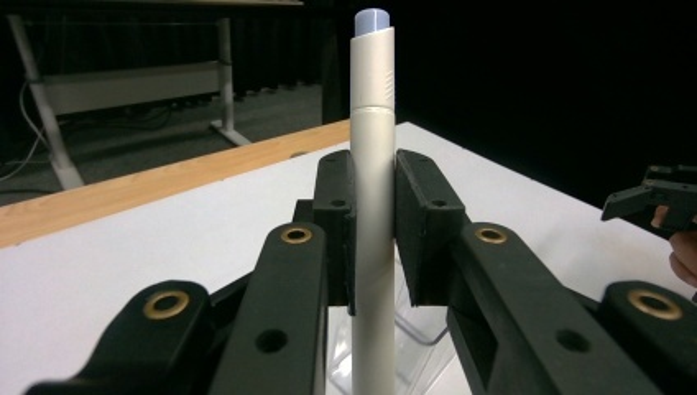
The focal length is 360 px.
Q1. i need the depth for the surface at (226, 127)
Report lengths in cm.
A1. Approx. 200.2 cm.

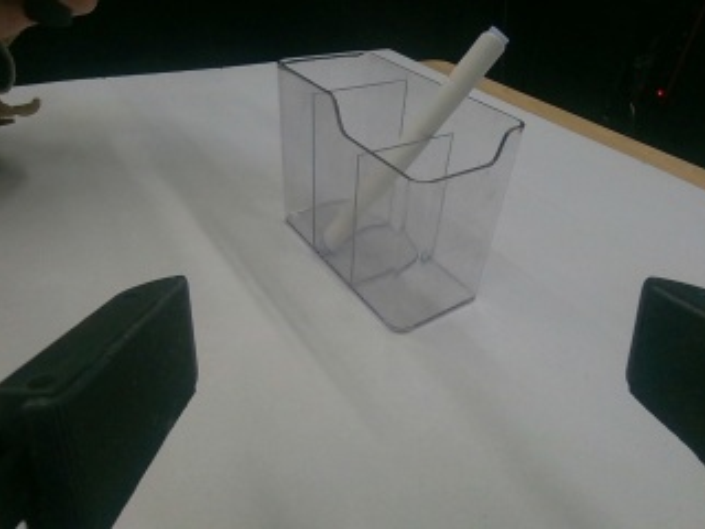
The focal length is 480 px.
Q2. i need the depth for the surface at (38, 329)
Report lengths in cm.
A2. Approx. 22.8 cm.

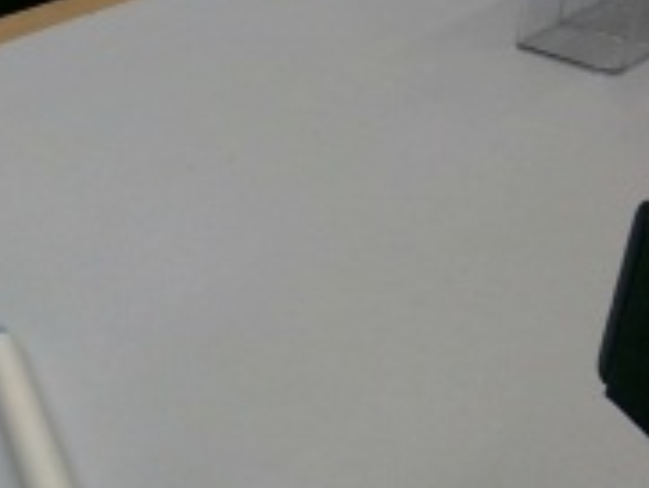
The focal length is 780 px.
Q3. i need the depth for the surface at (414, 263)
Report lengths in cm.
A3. Approx. 30.2 cm.

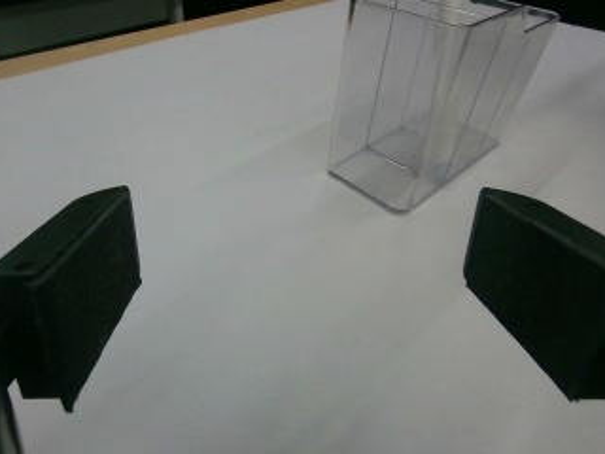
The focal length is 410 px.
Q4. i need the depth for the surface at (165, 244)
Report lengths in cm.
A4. Approx. 21.0 cm.

